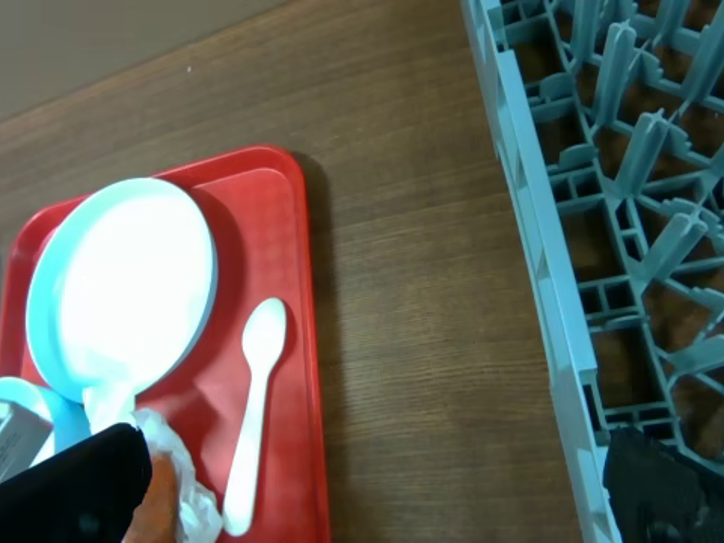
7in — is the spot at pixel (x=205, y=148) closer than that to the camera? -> No.
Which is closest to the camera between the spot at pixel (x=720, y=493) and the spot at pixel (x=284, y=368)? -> Of the spot at pixel (x=284, y=368) and the spot at pixel (x=720, y=493), the one nearer the lens is the spot at pixel (x=720, y=493).
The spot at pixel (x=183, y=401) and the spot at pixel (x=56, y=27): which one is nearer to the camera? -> When the spot at pixel (x=183, y=401) and the spot at pixel (x=56, y=27) are compared by distance to the camera, the closer is the spot at pixel (x=183, y=401).
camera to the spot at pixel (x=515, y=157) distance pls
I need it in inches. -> The spot at pixel (x=515, y=157) has a depth from the camera of 10.2in.
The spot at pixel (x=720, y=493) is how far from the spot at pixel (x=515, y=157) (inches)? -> The distance separating the spot at pixel (x=515, y=157) and the spot at pixel (x=720, y=493) is roughly 8.6in.
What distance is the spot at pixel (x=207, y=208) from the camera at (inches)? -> The camera is separated from the spot at pixel (x=207, y=208) by 15.9in.
